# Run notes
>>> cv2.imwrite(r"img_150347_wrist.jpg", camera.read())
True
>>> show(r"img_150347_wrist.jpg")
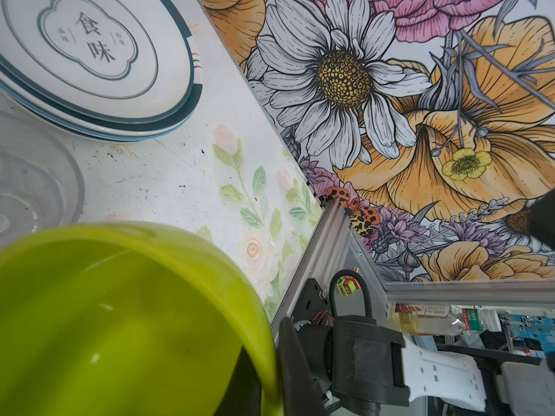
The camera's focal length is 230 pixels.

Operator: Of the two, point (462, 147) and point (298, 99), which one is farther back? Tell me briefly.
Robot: Point (298, 99), by depth.
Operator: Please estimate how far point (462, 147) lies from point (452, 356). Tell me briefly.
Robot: Estimated: 0.304 m.
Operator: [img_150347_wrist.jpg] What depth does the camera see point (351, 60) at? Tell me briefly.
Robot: About 0.397 m from the camera.
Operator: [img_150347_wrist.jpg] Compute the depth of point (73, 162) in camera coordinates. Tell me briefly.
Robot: Depth: 0.212 m.
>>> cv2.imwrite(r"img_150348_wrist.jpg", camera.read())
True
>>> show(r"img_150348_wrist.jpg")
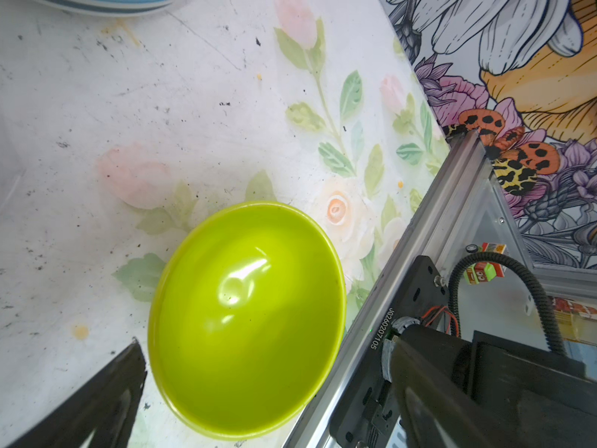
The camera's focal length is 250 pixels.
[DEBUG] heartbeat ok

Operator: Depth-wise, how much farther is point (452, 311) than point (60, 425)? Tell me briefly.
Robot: About 0.272 m further away.
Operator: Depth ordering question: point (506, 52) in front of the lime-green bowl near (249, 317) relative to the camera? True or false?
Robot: False.
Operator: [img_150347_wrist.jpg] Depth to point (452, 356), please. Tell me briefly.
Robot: Estimated at 0.281 m.
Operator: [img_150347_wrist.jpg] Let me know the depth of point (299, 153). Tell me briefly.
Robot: Around 0.545 m.
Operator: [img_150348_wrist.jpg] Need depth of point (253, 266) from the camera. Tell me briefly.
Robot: Close to 0.173 m.
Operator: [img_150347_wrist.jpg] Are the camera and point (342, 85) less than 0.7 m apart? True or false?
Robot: True.
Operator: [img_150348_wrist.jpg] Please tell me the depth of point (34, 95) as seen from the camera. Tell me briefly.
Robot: 0.117 m or so.
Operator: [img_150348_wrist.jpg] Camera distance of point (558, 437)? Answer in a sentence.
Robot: That's 0.156 m.
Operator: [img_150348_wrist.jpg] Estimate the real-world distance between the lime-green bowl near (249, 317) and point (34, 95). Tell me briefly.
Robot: 0.173 m or so.
